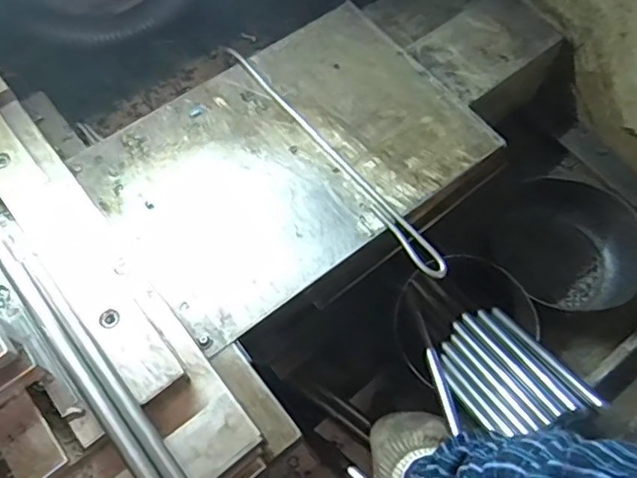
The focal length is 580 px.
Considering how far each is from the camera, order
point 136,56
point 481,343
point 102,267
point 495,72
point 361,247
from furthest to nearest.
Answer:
point 136,56
point 495,72
point 481,343
point 361,247
point 102,267

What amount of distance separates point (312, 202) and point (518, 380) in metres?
0.31

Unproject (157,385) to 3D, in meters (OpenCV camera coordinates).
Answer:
(-0.127, 0.116, 0.462)

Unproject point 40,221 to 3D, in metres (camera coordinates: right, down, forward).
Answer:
(-0.252, -0.016, 0.530)

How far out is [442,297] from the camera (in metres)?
0.76

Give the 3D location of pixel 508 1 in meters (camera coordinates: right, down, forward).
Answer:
(0.284, -0.355, 0.874)

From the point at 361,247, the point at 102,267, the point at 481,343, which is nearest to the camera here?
the point at 102,267

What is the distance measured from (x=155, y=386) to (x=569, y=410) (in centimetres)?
44.9

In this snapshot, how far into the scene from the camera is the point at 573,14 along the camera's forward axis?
32.19 inches

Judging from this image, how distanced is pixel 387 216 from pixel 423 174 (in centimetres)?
7.5

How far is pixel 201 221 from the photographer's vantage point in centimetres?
63.0

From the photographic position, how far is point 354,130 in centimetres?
69.3

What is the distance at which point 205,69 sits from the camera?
3.397 ft

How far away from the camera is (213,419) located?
1.563ft

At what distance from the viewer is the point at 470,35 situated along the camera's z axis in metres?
0.83

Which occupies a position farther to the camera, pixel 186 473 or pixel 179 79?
pixel 179 79

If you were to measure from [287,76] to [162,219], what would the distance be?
0.803ft

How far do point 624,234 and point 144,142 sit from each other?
0.66 metres

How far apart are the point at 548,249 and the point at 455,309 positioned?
240 mm

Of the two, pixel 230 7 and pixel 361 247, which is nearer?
pixel 361 247

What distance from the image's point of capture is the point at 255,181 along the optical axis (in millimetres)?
653

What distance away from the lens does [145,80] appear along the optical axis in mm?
995

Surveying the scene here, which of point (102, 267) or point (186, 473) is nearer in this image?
point (186, 473)
